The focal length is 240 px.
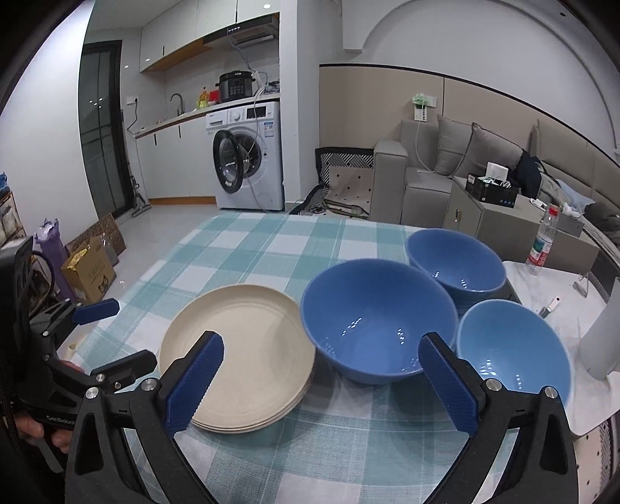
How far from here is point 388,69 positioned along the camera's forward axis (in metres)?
1.354

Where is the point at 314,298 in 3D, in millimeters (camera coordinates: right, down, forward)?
(-8, 34, 266)

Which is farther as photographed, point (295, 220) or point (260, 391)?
point (295, 220)

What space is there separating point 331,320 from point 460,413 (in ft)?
0.737

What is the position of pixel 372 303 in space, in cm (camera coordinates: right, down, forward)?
(6.9, 4.8, 31.0)

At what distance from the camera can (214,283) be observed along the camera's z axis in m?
0.402

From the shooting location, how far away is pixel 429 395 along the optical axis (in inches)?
9.04

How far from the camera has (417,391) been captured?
0.236m

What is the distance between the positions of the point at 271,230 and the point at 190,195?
195.6cm

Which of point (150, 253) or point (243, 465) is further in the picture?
point (150, 253)

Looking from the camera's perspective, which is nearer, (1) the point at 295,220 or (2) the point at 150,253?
(1) the point at 295,220

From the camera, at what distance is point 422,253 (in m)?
0.374

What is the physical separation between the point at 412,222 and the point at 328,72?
1463mm

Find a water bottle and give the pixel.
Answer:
[542, 248]

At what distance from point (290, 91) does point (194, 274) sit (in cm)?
142.9

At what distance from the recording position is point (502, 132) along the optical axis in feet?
4.366

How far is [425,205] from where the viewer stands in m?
1.232

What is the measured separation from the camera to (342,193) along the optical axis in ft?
6.811
